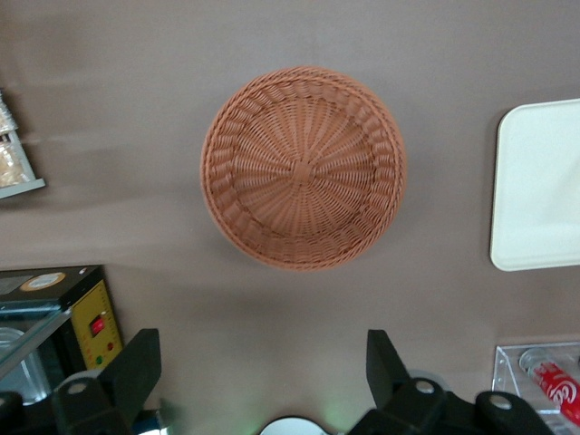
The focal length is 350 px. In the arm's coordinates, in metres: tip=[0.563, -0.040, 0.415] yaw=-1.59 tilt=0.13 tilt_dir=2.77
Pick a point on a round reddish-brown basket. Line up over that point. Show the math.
Round reddish-brown basket: at (304, 162)
Going straight down, the gripper lands at: (294, 183)
Offset right in the image ≈ 0.016 m
Offset up in the image ≈ 0.031 m
Image right, in the arm's axes = (cos(yaw), sin(yaw)) = (cos(-1.59), sin(-1.59)) = (-0.019, -1.000)
Image up, in the arm's axes = (-sin(yaw), cos(yaw)) = (1.000, -0.019)
Move = offset right × image right + offset up × image up = 0.016 × (-0.019, -1.000) + 0.031 × (1.000, -0.019) = (0.031, -0.017) m
Goal = tip + move = (0.563, -0.040) + (0.031, -0.017) = (0.594, -0.057) m
Distance to move = √(0.031² + (-0.017)²) = 0.035 m
Lined up to begin with (within 0.02 m)? 0.035 ≥ 0.02, so no
